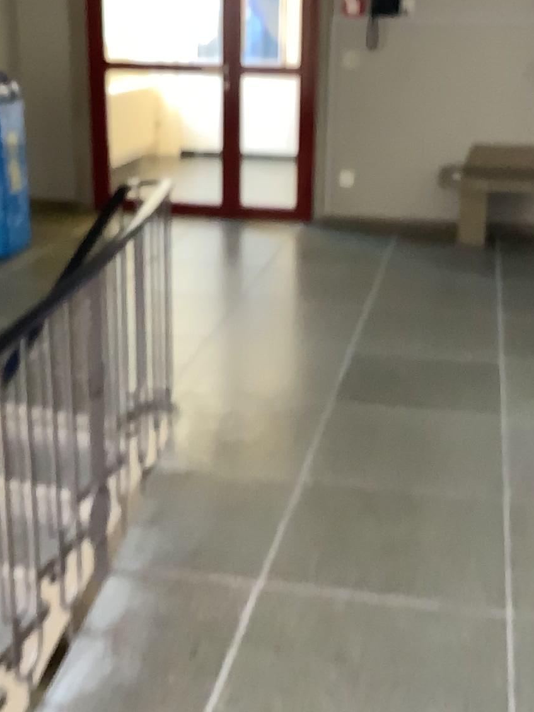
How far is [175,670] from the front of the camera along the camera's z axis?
8.31 ft

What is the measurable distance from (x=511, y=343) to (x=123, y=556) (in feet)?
7.90

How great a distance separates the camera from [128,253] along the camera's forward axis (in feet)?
11.8

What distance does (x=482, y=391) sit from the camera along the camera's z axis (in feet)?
14.0

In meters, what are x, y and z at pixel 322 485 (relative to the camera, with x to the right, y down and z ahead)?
(0.19, 0.44, 3.49)

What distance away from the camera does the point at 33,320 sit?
2375mm

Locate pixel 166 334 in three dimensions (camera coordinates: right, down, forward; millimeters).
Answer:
(-378, -82, 3836)

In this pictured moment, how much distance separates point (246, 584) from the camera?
9.50 ft

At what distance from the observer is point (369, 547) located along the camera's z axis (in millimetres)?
3096

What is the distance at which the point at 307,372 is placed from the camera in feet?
14.6

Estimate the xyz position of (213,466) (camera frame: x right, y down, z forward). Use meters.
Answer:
(-0.19, 0.39, 3.64)

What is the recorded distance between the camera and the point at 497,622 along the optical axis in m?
2.73

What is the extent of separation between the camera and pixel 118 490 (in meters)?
3.59
